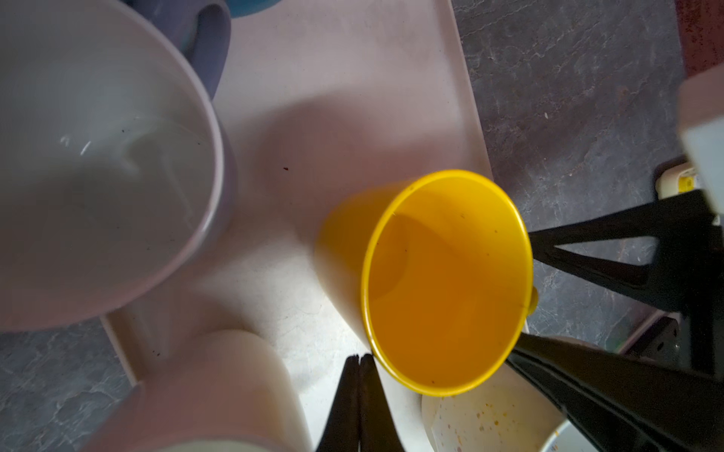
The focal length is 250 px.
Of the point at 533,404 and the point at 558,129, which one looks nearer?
the point at 533,404

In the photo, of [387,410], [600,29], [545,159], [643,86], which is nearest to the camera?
[387,410]

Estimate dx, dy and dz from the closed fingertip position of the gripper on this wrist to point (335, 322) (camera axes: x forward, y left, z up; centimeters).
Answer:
(8.7, 1.7, -1.6)

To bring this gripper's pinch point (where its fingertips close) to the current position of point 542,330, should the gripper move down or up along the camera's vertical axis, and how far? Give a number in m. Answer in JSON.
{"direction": "down", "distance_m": 0.051}

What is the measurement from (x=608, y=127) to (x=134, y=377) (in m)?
0.467

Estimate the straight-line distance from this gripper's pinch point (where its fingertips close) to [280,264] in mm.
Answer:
94

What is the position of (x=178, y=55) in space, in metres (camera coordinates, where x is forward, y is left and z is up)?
(0.074, 0.053, 0.046)

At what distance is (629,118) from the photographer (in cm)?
30.1

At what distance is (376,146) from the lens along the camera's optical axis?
0.622 feet

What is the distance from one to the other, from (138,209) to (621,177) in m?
0.461

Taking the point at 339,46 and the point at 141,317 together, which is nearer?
the point at 141,317

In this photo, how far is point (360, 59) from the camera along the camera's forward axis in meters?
0.183

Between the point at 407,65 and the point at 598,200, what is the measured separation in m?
0.265

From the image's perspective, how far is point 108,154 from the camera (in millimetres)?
136

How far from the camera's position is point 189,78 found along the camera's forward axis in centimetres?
7.5

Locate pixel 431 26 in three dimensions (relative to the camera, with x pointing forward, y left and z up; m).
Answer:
(0.203, -0.058, 0.148)

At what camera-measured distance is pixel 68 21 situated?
0.072 m

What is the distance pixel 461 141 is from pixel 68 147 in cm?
25.3

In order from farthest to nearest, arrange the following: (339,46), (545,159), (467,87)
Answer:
(545,159) → (467,87) → (339,46)

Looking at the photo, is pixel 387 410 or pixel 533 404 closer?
pixel 387 410

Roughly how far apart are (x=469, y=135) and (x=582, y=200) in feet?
0.550

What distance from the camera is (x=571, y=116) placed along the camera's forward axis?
267mm

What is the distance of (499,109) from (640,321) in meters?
0.321

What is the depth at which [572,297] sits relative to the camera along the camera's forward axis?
0.275 meters

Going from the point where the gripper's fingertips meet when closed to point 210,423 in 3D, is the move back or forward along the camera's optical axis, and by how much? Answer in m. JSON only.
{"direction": "back", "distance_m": 0.025}

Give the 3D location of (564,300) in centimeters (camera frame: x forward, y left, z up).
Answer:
(27.0, -21.8, -7.6)

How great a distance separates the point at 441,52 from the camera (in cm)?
20.6
